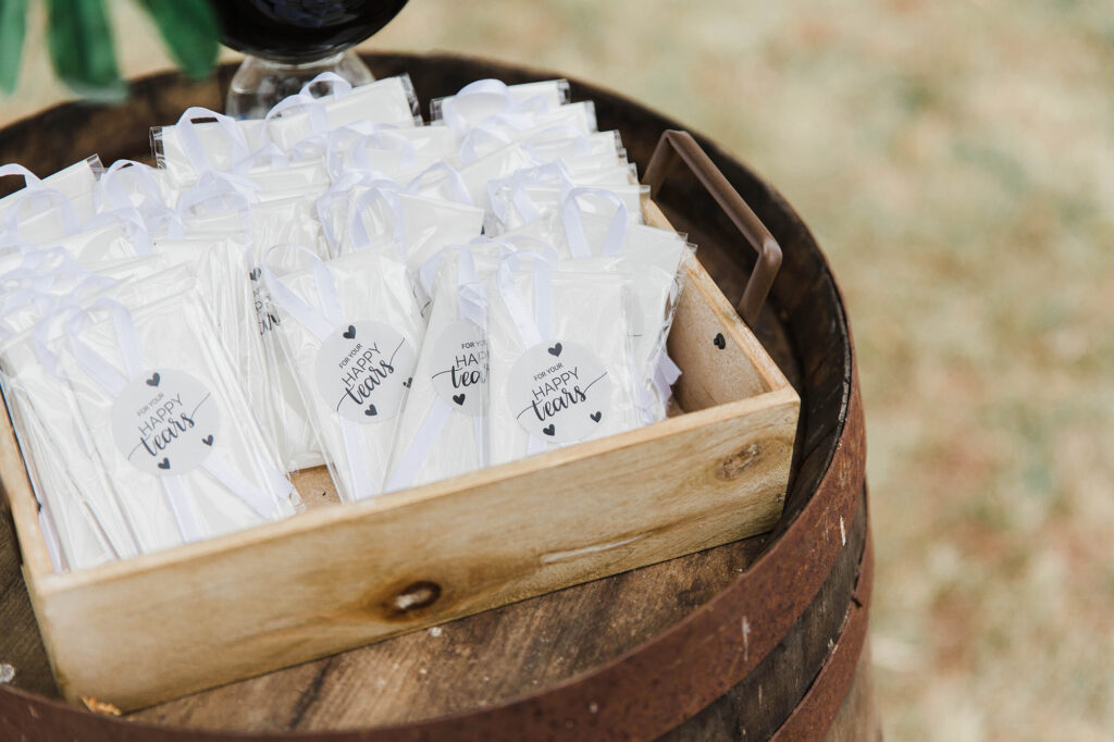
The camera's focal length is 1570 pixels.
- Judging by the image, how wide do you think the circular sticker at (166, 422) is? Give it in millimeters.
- My estimate is 41 mm.
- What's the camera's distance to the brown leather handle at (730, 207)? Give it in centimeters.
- I'd say 66 cm.
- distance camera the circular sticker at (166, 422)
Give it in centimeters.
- The depth is 61 cm.
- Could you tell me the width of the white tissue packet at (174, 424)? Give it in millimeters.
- 62 mm
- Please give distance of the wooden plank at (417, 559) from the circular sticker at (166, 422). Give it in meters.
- Around 0.12 m.
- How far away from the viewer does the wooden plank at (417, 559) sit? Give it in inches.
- Its depth is about 23 in.
